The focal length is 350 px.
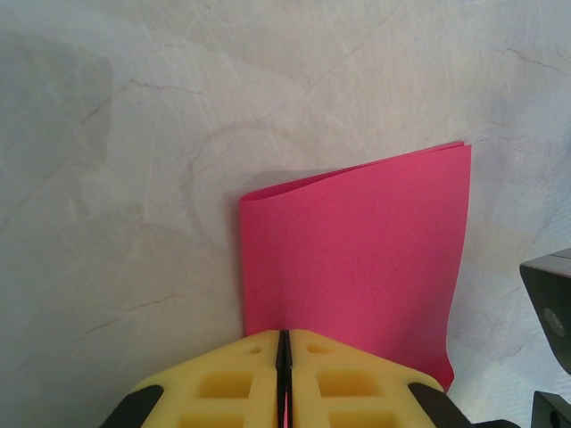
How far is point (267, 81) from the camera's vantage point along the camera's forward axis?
7.4 cm

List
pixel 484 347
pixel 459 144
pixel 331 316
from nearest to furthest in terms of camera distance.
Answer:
pixel 331 316
pixel 459 144
pixel 484 347

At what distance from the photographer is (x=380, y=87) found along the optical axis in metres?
0.094

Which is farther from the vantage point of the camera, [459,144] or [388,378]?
[459,144]

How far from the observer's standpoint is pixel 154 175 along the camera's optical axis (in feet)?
0.213

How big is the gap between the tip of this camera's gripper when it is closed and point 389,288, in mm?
43

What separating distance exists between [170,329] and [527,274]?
0.120 m

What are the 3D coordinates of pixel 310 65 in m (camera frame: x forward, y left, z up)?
(0.080, -0.007, 0.034)

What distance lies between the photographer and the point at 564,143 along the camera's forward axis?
18.3 centimetres

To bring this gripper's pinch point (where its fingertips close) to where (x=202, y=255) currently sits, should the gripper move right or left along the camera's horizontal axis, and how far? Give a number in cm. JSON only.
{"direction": "left", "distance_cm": 1.7}

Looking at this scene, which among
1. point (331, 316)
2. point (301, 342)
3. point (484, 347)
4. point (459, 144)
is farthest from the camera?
point (484, 347)

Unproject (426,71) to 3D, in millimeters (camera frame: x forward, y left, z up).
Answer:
(104, -44, 43)

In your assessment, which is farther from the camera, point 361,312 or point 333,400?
point 361,312

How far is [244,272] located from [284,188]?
2.2 cm

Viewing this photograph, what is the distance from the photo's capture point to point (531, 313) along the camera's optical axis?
21.5 centimetres

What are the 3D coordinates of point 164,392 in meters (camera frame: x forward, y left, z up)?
(0.061, 0.020, -0.031)

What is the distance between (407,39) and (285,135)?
49mm

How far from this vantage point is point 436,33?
10.3 cm

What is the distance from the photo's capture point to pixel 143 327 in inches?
2.77

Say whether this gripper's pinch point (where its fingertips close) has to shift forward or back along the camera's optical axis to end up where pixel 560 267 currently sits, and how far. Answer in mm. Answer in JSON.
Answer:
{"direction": "forward", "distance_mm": 18}

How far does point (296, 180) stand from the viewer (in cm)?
8.5

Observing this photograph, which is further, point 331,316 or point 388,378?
point 331,316

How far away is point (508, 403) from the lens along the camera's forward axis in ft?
0.753

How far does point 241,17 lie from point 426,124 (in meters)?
0.069

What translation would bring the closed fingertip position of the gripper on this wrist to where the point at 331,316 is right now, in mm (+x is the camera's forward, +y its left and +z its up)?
(8, -14, 6)

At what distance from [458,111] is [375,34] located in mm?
48

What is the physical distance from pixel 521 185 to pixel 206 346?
6.33 inches
